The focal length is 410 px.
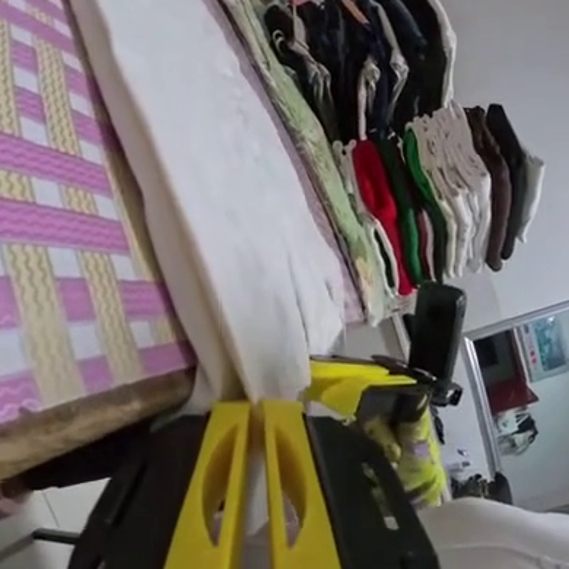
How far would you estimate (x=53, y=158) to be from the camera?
0.129 meters

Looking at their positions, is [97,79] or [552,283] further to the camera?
[552,283]

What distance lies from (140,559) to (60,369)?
5.9cm

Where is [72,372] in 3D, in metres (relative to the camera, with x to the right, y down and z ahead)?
(-0.059, 0.022, 0.103)

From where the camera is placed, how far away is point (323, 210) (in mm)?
754

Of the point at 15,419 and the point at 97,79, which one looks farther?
the point at 97,79

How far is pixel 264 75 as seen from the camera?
809 mm

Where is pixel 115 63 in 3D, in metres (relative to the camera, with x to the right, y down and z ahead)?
(-0.073, -0.105, 0.170)

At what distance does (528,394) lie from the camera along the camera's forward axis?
3638 mm

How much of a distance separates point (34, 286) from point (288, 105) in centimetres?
79.6

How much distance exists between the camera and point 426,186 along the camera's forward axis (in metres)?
0.800

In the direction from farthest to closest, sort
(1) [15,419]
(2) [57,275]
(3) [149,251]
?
1. (3) [149,251]
2. (2) [57,275]
3. (1) [15,419]

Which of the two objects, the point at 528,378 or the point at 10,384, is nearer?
the point at 10,384

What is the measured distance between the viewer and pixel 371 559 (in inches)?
2.54

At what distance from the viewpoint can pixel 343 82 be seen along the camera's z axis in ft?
3.175

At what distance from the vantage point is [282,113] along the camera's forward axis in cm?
79.8

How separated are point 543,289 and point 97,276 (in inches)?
84.57

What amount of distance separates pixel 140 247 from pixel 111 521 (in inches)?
4.35

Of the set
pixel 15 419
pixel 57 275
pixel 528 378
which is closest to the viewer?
pixel 15 419

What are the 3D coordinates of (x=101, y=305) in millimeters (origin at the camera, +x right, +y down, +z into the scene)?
(-59, 5, 126)

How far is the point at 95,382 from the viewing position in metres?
0.111

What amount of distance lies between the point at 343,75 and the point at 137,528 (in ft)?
3.471

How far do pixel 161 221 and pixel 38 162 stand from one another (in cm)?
5.6
